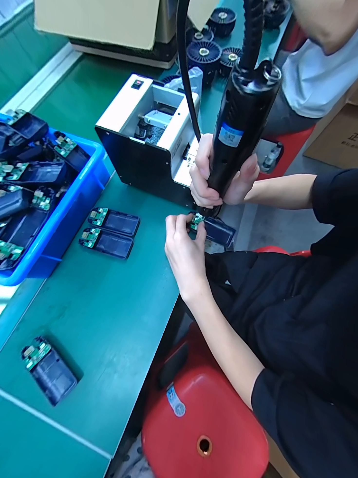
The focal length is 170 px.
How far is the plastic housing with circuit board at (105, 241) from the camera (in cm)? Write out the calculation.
Opposite edges: (81, 234), (131, 250)
Physical size ~ 10.5 cm
Apparent size = sqrt((131 - 81)**2 + (250 - 234)**2) = 52 px
Depth = focal length * physical size / apparent size = 170 * 10.5 / 52 = 34.3 cm
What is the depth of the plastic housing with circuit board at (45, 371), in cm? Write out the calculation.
Opposite edges: (25, 346), (63, 397)
Physical size ~ 10.3 cm
Apparent size = sqrt((63 - 25)**2 + (397 - 346)**2) = 64 px
Depth = focal length * physical size / apparent size = 170 * 10.3 / 64 = 27.4 cm
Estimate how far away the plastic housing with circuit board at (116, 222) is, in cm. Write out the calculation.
Opposite edges: (88, 215), (137, 228)
Physical size ~ 10.6 cm
Apparent size = sqrt((137 - 88)**2 + (228 - 215)**2) = 51 px
Depth = focal length * physical size / apparent size = 170 * 10.6 / 51 = 35.3 cm
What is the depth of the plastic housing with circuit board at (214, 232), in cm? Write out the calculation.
Opposite edges: (192, 219), (232, 240)
Physical size ~ 9.3 cm
Apparent size = sqrt((232 - 192)**2 + (240 - 219)**2) = 45 px
Depth = focal length * physical size / apparent size = 170 * 9.3 / 45 = 35.1 cm
